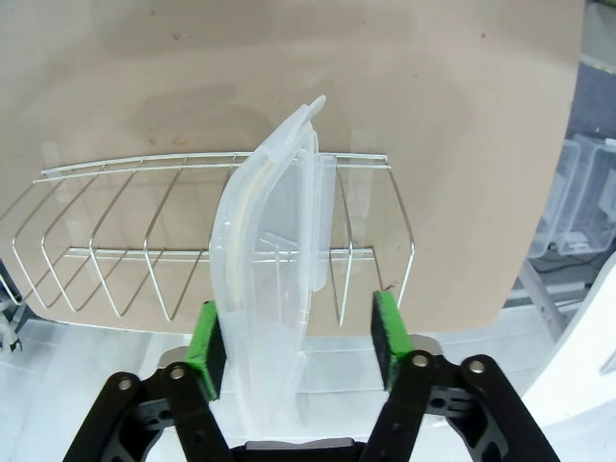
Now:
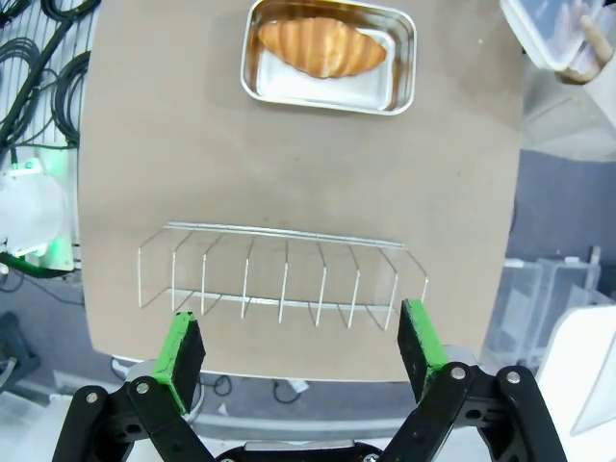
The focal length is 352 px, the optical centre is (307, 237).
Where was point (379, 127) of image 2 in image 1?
out of view
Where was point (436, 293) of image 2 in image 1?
[444, 227]
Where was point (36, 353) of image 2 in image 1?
hidden
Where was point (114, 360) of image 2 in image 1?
hidden
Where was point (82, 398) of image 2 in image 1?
on the gripper
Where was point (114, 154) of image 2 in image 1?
out of view
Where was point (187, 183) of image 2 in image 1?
[44, 115]
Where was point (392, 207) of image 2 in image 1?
[359, 95]
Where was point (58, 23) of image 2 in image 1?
out of view
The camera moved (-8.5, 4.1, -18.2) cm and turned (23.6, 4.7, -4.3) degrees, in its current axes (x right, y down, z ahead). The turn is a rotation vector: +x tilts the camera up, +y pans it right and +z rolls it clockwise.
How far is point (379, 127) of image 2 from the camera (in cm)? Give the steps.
Match in image 1: out of view, so can't triangulate
Estimated depth ~ 40.6 cm
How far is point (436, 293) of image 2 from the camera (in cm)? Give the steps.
Match in image 1: (444, 227)
Lens distortion: too large to triangulate
Estimated depth ~ 45.6 cm
